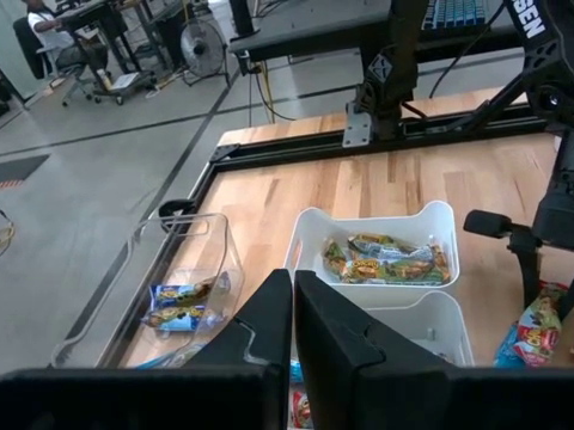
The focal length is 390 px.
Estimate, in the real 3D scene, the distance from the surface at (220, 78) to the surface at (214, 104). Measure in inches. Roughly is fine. 24 in.
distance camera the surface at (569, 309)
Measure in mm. 415 mm.
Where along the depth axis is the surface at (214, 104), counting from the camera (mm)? 3418 mm.
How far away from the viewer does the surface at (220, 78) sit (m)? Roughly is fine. 3.87 m.
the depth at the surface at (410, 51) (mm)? 601 mm.
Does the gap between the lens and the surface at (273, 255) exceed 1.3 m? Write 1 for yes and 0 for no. 0
